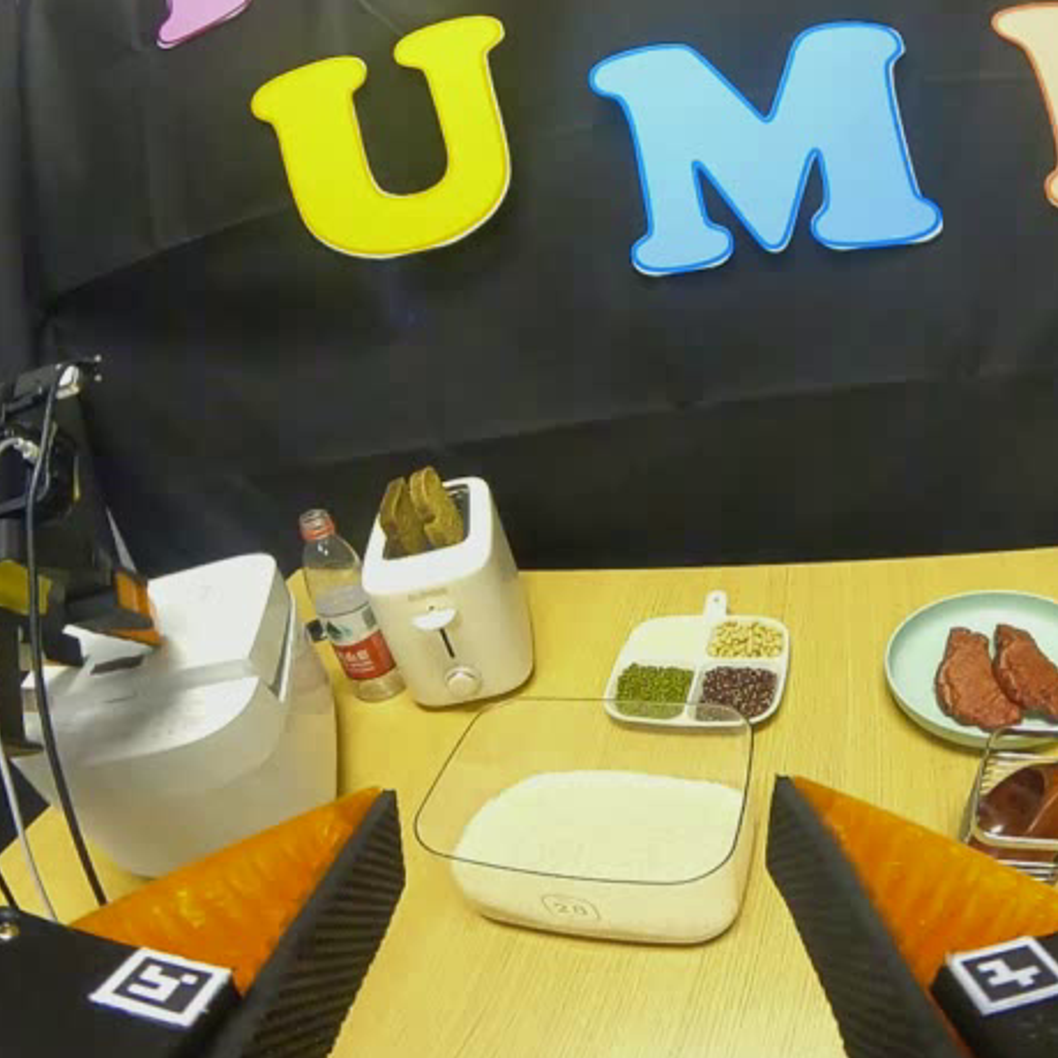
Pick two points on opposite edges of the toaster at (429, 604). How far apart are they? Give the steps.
Actual size ≈ 12.9 cm
Edge pixels: (382, 621), (516, 574)
Size in pixels = √((516 − 382)² + (621 − 574)²) = 142 px
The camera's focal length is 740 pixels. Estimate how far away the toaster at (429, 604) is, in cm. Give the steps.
Depth = focal length × actual size ÷ size in pixels = 740 × 12.9 ÷ 142 = 67.2 cm
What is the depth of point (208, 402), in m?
0.951
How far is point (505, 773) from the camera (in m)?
0.552
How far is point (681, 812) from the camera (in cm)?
49.6
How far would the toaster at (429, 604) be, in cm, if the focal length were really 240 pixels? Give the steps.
Depth = focal length × actual size ÷ size in pixels = 240 × 12.9 ÷ 142 = 21.8 cm
